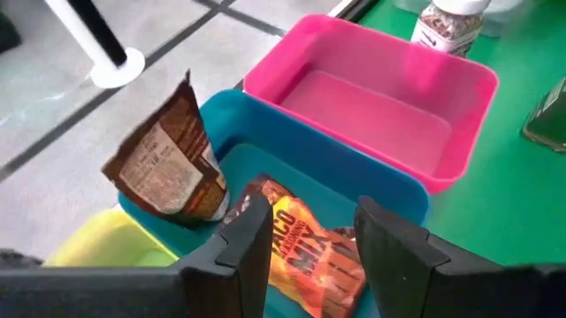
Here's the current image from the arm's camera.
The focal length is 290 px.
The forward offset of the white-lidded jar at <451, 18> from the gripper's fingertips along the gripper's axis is 16.4 cm.
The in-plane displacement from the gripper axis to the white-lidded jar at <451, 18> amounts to 12.6 cm to the right and 8.6 cm up.
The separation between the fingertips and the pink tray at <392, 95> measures 24.5 cm.
